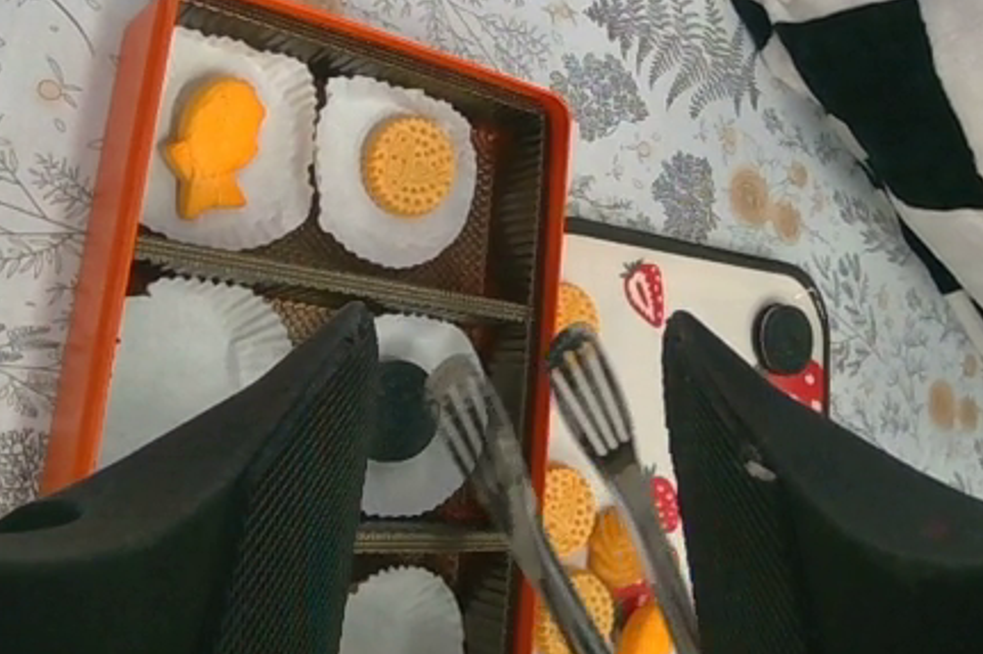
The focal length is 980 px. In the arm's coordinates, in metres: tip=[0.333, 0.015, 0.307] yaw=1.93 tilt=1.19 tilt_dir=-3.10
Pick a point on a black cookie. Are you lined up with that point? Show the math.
Black cookie: at (400, 415)
Going straight down, the gripper lands at: (76, 365)
Gap right in the picture ≈ 0.148 m
Gap up in the picture ≈ -0.018 m
Picture right, in the arm's axes = (cos(yaw), sin(yaw)) = (cos(1.93), sin(1.93)) = (-0.352, 0.936)
Picture up, in the arm's axes = (-sin(yaw), cos(yaw)) = (-0.936, -0.352)
Move = gap right × picture right + gap up × picture up = 0.148 × (-0.352, 0.936) + (-0.018) × (-0.936, -0.352) = (-0.035, 0.145) m
Goal = tip + move = (0.333, 0.015) + (-0.035, 0.145) = (0.298, 0.160) m
Length of the move = √((-0.035)² + 0.145²) = 0.149 m
Lined up (within 0.02 m)? 0.149 ≥ 0.02, so no
